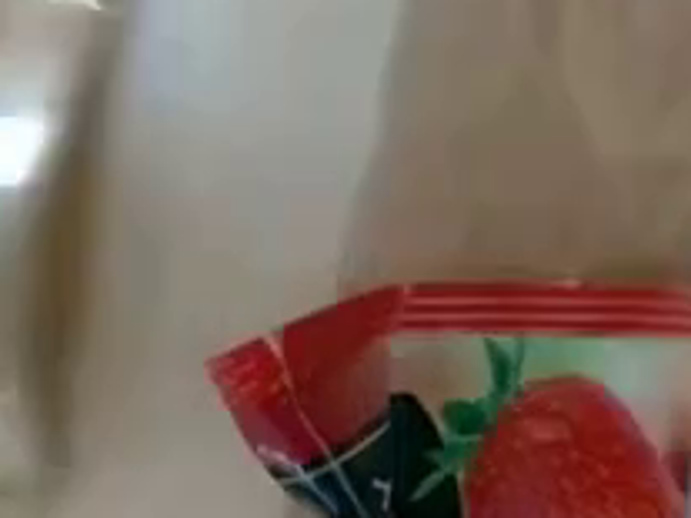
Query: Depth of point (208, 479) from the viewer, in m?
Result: 0.12 metres.
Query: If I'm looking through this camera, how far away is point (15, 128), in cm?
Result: 10 centimetres.
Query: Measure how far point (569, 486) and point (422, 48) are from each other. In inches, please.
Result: 2 inches.
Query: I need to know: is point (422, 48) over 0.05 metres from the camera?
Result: Yes.
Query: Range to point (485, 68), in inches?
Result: 4 inches.
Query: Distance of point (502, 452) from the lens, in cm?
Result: 11 centimetres.
